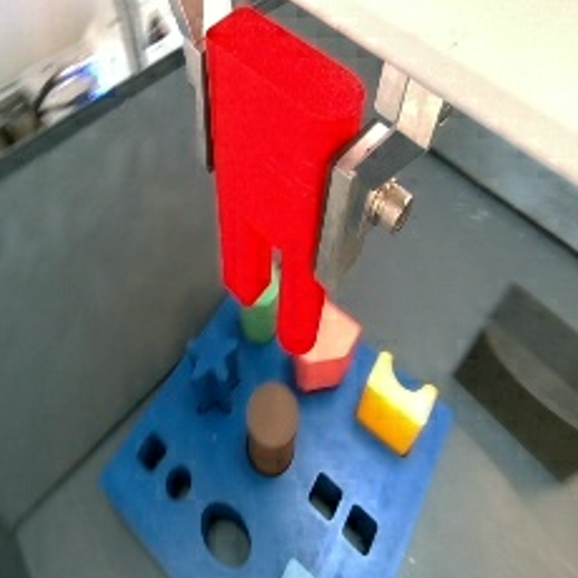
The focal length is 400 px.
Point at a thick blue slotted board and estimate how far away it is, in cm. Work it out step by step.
Location: (282, 523)
Opposite edges: (139, 423), (414, 520)
Span in the image = √((414 - 139)² + (520 - 423)²) = 292 px
Actual span ≈ 24.3 cm
Depth = focal length × actual span / span in the image = 400 × 24.3 / 292 = 33.3 cm
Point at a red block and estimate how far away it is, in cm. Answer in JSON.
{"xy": [285, 109], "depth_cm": 11.3}
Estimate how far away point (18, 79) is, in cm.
73.3
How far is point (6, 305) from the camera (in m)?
0.354
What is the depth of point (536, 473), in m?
0.379
